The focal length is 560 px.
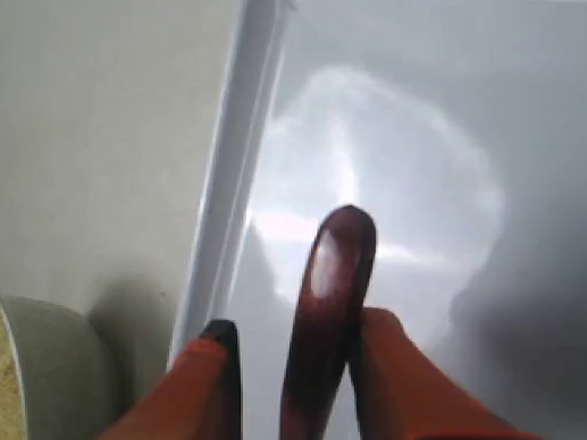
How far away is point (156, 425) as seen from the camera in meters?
0.08

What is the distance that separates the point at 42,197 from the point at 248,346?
237 mm

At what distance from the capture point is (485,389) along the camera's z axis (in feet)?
0.42

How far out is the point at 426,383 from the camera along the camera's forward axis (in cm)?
8.7

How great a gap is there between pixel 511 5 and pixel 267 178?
3.60 inches

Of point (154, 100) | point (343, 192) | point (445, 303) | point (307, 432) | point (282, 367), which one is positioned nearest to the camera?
point (307, 432)

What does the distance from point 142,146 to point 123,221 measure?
0.04 metres

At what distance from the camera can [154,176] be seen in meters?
0.25

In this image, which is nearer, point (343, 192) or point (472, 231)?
point (472, 231)

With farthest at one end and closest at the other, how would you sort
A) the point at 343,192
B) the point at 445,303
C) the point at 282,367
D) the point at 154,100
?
1. the point at 154,100
2. the point at 282,367
3. the point at 343,192
4. the point at 445,303

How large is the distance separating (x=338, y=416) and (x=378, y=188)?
0.07 m

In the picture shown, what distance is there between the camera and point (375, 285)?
0.15 metres

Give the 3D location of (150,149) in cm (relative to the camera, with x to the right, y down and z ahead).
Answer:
(-6.5, -3.2, 25.3)

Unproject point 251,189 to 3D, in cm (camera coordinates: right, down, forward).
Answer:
(-1.4, -1.0, 19.1)

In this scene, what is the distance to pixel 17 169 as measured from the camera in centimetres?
41.3

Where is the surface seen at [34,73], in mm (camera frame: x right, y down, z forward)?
(-173, -98, 374)

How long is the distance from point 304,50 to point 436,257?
0.07 meters

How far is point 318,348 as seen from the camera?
99mm

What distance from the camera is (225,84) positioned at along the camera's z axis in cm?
19.0

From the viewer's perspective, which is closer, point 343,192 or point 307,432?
point 307,432

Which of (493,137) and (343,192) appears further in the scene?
(343,192)

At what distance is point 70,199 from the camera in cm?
33.3

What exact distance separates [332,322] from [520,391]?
53 millimetres
